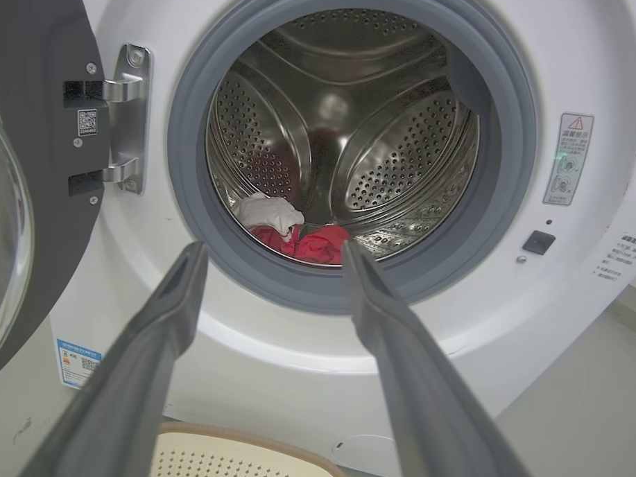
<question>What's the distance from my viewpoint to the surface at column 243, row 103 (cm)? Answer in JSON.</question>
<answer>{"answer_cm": 67.0}</answer>
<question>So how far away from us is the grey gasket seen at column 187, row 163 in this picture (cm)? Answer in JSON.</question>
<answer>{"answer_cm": 32.8}</answer>
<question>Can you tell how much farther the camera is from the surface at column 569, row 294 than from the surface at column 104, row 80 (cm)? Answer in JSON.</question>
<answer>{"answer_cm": 11.8}</answer>
